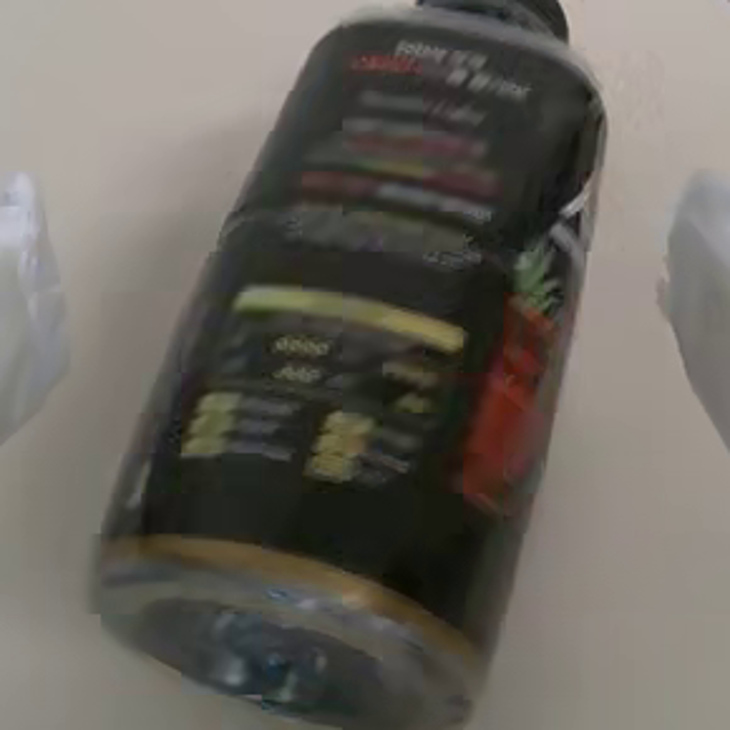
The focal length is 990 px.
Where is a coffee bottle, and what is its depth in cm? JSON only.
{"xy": [351, 331], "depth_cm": 14.2}
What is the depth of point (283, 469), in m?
0.130
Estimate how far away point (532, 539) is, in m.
0.194
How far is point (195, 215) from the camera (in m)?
0.246
